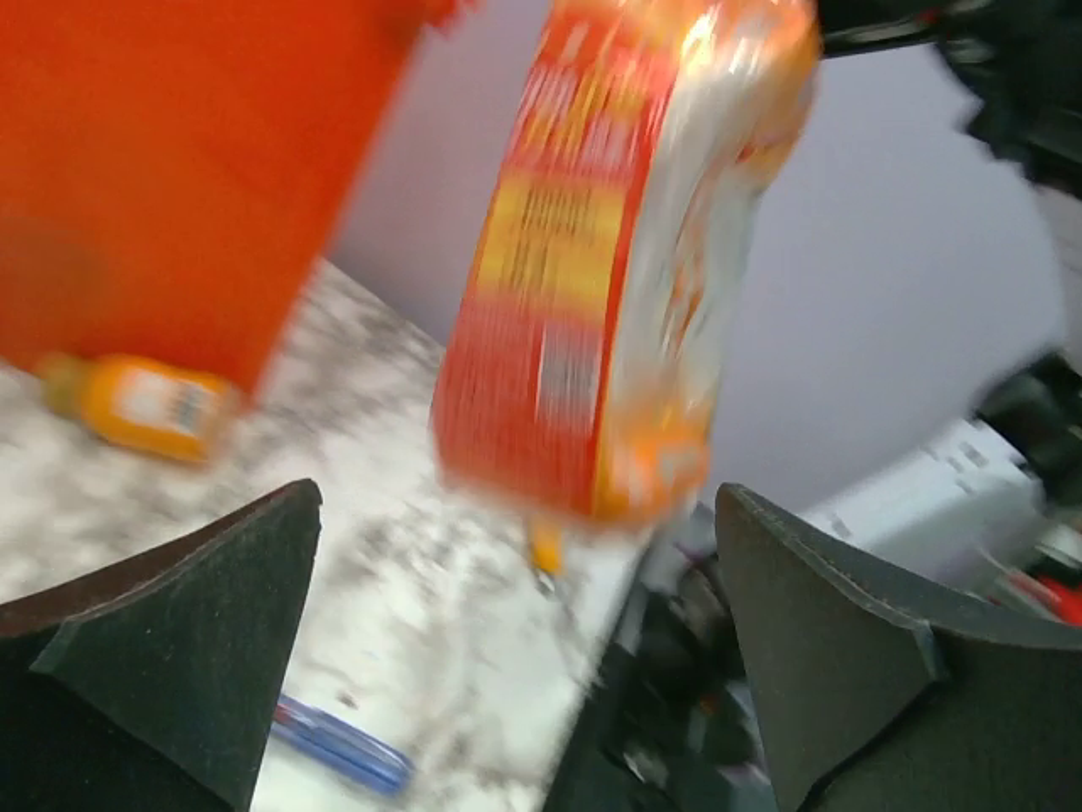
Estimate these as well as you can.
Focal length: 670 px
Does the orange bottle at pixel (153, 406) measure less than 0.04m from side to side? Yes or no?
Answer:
no
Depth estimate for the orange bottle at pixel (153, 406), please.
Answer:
0.444m
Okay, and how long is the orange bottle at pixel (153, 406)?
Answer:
0.122m
